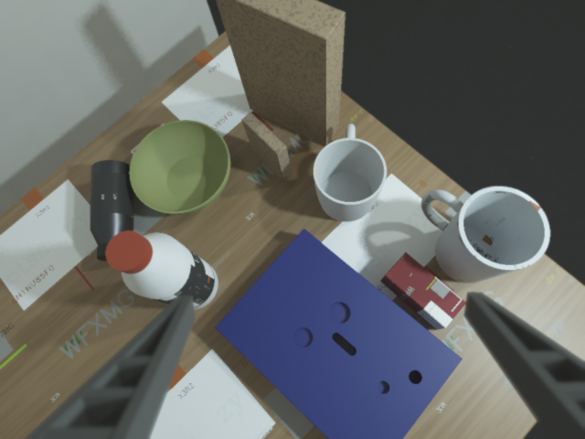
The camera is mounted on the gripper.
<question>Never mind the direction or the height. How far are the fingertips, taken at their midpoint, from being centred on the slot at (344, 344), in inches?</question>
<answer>0.7</answer>
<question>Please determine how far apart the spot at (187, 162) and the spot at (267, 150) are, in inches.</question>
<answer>4.7</answer>
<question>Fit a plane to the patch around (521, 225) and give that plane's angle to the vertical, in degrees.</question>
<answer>2</answer>
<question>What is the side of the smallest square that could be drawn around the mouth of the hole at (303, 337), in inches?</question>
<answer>0.7</answer>
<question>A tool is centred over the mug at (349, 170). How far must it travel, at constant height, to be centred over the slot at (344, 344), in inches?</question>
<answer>6.4</answer>
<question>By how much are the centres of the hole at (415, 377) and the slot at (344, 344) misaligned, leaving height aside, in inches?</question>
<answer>2.8</answer>
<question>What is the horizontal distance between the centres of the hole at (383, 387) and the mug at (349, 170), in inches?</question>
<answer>8.0</answer>
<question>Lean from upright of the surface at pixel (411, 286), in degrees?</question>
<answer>90</answer>
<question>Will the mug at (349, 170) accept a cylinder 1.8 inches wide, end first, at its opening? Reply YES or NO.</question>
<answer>YES</answer>
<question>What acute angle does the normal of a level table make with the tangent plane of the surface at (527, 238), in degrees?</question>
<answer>2</answer>
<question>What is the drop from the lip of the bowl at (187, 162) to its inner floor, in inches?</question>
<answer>1.4</answer>
